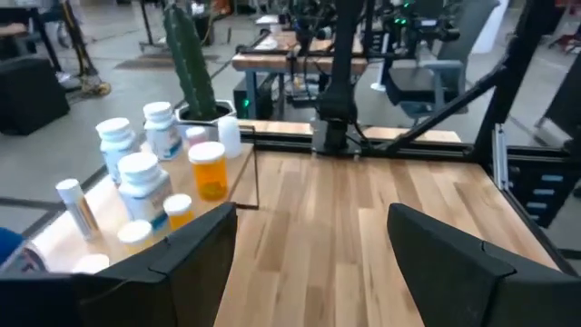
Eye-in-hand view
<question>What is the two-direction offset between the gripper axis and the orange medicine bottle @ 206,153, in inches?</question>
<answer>The gripper should go 4.6 inches to the left and 2.1 inches down.</answer>
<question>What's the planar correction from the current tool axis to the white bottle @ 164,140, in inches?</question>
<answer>To center the white bottle @ 164,140 on the tool axis, the gripper moves 8.3 inches to the left and 2.5 inches down.</answer>
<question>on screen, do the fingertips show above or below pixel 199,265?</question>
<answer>The fingertips appear above pixel 199,265 in the photo.</answer>
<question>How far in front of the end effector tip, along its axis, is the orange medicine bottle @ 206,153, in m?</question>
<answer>0.248 meters forward.</answer>
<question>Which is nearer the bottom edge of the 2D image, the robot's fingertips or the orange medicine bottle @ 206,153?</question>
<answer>The robot's fingertips are nearer the bottom of the 2D image than the orange medicine bottle @ 206,153.</answer>
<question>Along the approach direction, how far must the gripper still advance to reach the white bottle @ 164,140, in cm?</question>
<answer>Approximately 34.7 centimeters.</answer>
